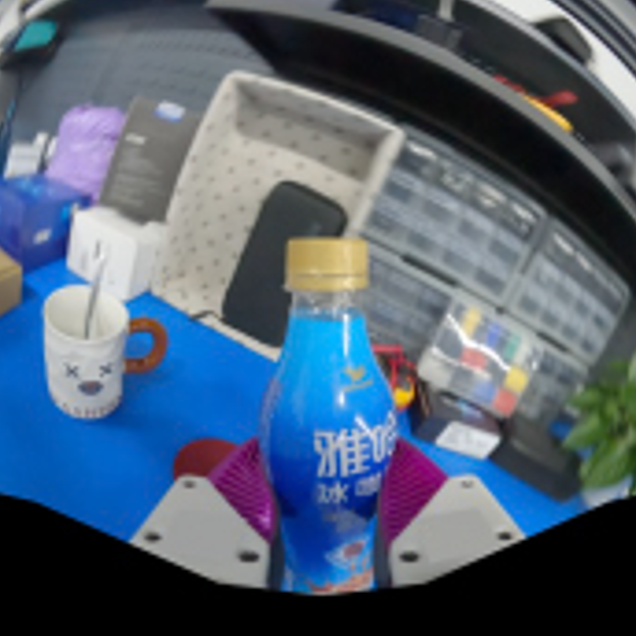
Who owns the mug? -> I can't tell from the photo who owns the mug.
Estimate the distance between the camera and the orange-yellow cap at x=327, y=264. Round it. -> 10 cm
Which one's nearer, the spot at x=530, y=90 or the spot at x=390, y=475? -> The spot at x=390, y=475
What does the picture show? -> A gripper is at a blue work surface with a bottle, a mug with a face on it, a fabric bin, boxes, clear storage cases and a green plant.
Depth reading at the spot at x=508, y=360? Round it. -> 45 cm
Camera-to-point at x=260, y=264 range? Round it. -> 41 cm
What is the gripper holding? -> A blue bottle with a gold cap.
